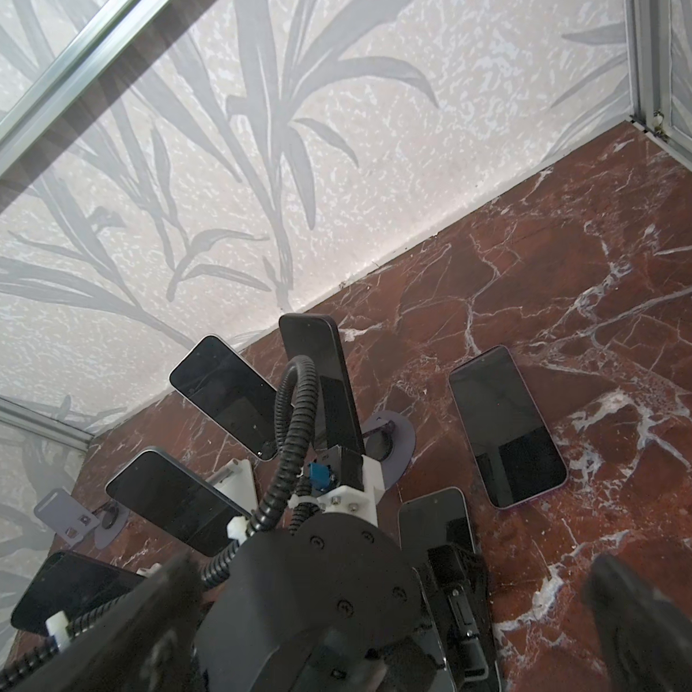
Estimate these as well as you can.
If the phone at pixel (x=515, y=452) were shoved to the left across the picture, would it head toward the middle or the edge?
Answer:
The middle
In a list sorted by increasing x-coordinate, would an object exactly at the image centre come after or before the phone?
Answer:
Before
